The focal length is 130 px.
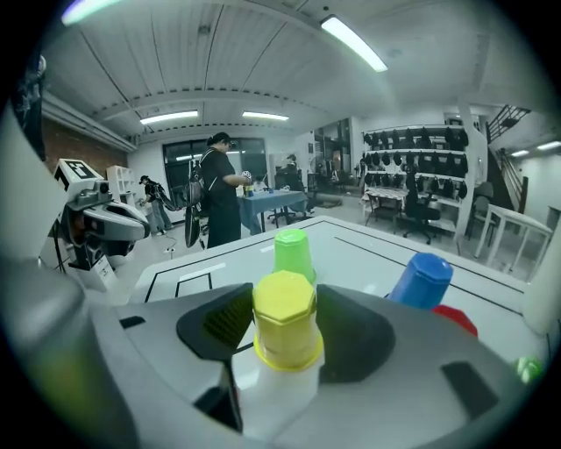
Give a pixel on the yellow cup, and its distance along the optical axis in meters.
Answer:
[285,320], 0.073 meters

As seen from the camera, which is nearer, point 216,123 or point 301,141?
point 216,123

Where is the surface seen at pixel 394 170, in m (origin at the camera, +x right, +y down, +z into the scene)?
(2.098, -0.978, 2.042)

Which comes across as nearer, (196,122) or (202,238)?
(202,238)

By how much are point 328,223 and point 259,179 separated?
467.8 centimetres

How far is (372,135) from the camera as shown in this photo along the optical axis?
2.11 metres

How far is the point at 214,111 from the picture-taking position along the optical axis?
8.435 ft

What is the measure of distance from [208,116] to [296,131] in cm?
335.8

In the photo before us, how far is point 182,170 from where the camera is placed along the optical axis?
3.52m

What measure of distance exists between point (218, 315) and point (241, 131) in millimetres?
5381

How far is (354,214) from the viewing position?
9.738 ft

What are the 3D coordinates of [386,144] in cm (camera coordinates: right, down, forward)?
(199.0, -152.2, 202.1)

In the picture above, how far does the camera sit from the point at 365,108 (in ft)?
8.36

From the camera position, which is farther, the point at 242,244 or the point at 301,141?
the point at 301,141

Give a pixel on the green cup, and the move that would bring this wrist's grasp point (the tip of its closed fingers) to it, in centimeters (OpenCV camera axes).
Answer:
(295, 253), offset (2.0, -1.1, 6.3)

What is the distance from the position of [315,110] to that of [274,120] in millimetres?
1386

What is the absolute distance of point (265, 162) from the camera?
4.89 m

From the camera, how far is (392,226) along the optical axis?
6.932 feet

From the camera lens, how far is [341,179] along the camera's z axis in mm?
4186
